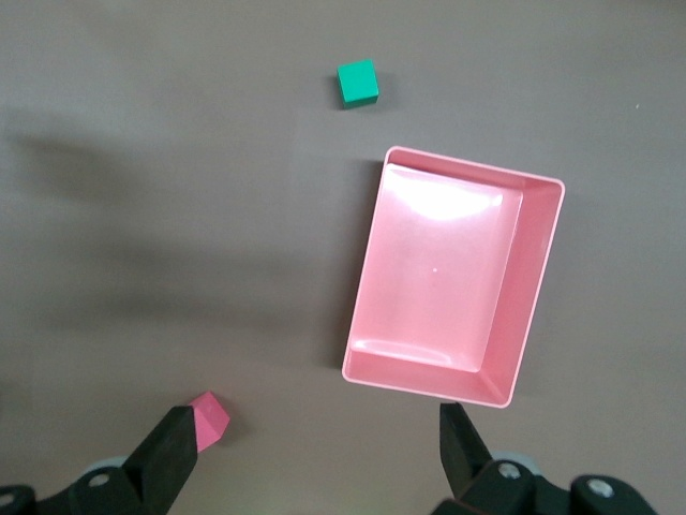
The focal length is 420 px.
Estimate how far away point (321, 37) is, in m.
0.60
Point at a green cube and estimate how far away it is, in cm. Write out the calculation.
Position in the image: (358, 85)
Endpoints: (354, 62), (362, 104)
Span in pixels = sqrt((362 - 354)^2 + (104 - 62)^2) = 43 px
Physical span: about 5.6 cm
Depth = focal length * physical span / span in pixels = 420 * 5.6 / 43 = 54.7 cm
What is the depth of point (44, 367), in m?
0.67
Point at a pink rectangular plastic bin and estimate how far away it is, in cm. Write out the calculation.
Position in the image: (458, 247)
Endpoints: (365, 261), (536, 297)
Span in pixels = sqrt((536 - 365)^2 + (297 - 261)^2) = 175 px
Physical span: about 25.0 cm
Depth = focal length * physical span / span in pixels = 420 * 25.0 / 175 = 60.0 cm
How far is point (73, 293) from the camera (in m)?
0.65
